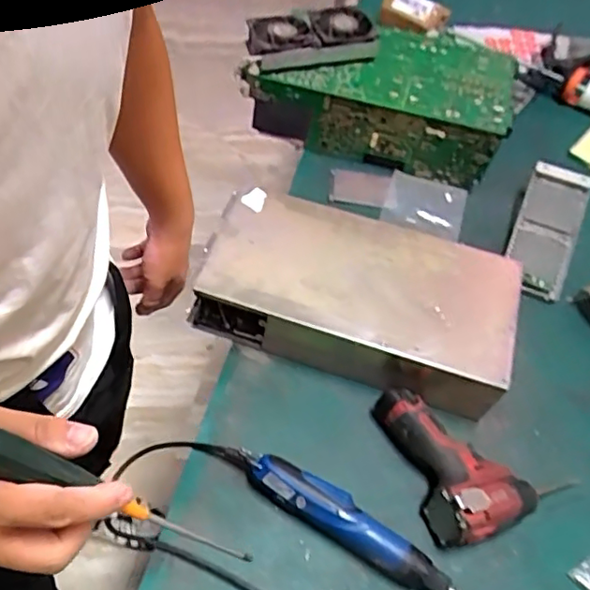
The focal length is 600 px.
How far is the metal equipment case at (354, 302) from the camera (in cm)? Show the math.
Endpoints: (206, 249), (515, 346)
Actual size ≈ 42.8 cm
Apparent size = √((515 - 206)² + (346 - 249)²) = 324 px
Distance from the camera = focal length × actual size / apparent size = 600 × 42.8 / 324 = 79.3 cm
